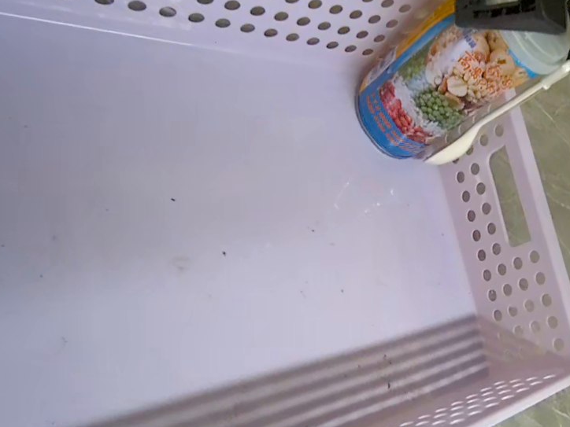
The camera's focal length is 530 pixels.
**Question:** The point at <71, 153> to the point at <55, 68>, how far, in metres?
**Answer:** 0.042 metres

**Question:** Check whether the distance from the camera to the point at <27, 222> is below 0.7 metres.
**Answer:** yes

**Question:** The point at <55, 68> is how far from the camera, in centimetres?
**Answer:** 31.6 centimetres

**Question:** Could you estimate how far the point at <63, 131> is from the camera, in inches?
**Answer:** 12.0 inches

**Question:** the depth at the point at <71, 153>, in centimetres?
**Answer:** 30.4 centimetres

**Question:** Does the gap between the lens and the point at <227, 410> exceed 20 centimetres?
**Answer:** yes

